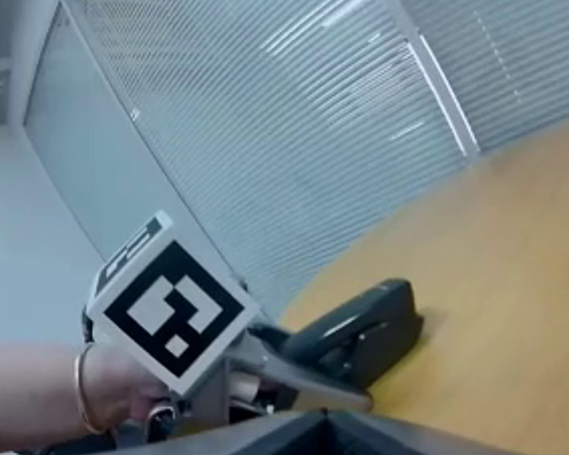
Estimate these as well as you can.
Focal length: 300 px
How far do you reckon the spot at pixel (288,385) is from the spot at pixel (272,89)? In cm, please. ~95.3 cm
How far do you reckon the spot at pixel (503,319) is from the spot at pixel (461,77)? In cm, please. ~73.8 cm
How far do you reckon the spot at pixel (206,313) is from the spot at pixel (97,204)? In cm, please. ~196.3 cm
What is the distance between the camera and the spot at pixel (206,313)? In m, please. ~0.152 m
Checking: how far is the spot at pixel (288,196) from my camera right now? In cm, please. ~109.0 cm
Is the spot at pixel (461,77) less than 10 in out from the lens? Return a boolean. False
